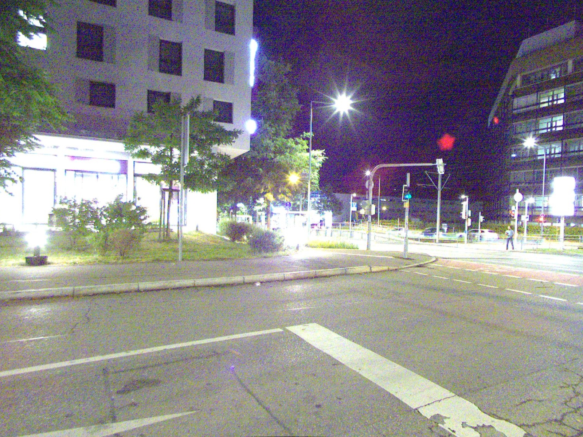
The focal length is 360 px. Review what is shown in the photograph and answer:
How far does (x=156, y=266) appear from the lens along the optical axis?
834 cm

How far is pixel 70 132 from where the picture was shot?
51.9 ft

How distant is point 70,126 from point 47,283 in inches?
586

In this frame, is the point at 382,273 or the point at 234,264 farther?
the point at 382,273

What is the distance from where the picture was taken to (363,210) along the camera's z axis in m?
22.6

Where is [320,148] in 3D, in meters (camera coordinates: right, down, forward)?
(2.68, -6.22, 32.95)

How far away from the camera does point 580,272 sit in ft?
36.8

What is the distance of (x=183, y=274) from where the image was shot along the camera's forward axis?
7631 mm

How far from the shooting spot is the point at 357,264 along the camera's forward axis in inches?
408

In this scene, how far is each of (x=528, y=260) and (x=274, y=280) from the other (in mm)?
12393

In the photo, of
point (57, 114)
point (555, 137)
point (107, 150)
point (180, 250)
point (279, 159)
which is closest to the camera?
point (57, 114)

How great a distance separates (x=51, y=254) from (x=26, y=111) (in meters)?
3.38

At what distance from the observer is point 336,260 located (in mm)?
10718

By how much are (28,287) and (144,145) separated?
10.3 metres

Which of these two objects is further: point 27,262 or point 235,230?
point 235,230

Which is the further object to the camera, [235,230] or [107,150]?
[107,150]

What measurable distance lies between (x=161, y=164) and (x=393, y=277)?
29.5 ft

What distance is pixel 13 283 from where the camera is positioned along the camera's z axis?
20.3ft

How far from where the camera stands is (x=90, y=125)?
18631 mm

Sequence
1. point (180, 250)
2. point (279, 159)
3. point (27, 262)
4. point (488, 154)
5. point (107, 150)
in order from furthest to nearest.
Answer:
point (488, 154)
point (279, 159)
point (107, 150)
point (180, 250)
point (27, 262)

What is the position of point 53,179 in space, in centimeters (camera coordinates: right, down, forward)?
(-1208, -191, 1815)

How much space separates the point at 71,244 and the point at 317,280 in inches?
303

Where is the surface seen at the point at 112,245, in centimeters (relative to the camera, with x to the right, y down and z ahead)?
(-461, 68, 921)
